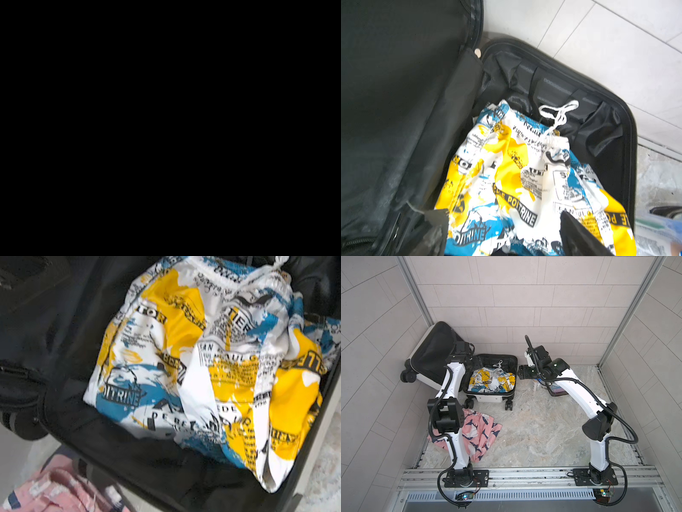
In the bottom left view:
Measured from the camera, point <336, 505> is thirty-one centimetres away.
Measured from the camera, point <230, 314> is thirty-three centimetres away.
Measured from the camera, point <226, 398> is twenty-nine centimetres away.
